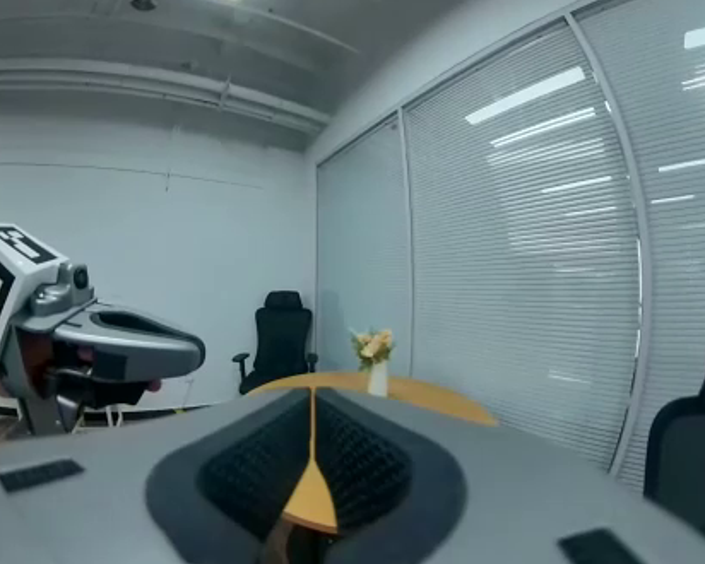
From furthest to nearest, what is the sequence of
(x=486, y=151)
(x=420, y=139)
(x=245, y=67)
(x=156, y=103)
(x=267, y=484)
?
(x=245, y=67), (x=156, y=103), (x=420, y=139), (x=486, y=151), (x=267, y=484)

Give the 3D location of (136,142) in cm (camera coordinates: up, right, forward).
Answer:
(120.9, -185.2, 156.8)

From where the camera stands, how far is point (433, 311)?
1.410 metres

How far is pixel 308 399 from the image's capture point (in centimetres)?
10.4

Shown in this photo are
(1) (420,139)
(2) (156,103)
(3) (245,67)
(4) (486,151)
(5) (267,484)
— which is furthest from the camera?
(3) (245,67)

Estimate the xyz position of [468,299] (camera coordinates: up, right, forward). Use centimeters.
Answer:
(-9.2, 56.7, 125.0)

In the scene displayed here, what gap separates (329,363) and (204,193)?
1862 mm

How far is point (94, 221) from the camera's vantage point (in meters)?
1.433

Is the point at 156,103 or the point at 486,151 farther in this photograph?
the point at 156,103

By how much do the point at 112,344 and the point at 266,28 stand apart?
2.884 m

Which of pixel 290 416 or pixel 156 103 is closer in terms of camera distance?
pixel 290 416

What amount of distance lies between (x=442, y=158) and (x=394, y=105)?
23.02 inches

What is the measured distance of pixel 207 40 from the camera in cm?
167.6

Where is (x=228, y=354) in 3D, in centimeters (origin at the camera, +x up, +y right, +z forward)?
(-67.5, -109.2, 211.7)

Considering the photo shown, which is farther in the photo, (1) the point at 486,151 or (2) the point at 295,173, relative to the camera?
(2) the point at 295,173

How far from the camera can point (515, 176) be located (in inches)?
40.65

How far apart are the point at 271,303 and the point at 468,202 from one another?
1.770 meters

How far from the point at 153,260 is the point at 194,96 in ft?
4.663

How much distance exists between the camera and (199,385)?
1.969 meters

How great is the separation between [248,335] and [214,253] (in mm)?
813

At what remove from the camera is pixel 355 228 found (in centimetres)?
192.7

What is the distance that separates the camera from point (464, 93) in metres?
1.170

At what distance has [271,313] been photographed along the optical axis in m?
2.225
